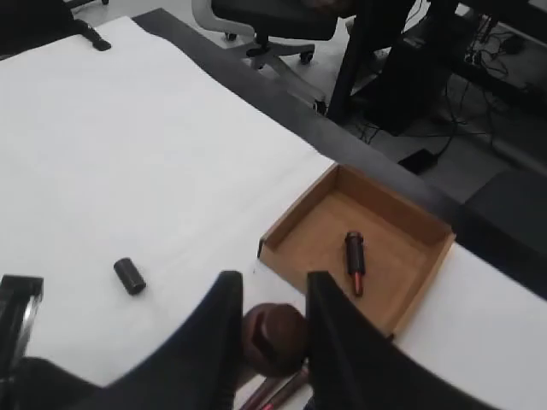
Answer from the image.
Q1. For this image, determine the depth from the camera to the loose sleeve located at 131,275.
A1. ~400 mm.

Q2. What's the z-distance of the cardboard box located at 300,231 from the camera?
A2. ~476 mm.

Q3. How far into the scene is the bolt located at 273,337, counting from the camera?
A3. ~107 mm.

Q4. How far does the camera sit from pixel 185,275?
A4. ~424 mm.

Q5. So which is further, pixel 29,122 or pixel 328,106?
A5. Pixel 328,106.

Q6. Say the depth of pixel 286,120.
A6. ~603 mm.

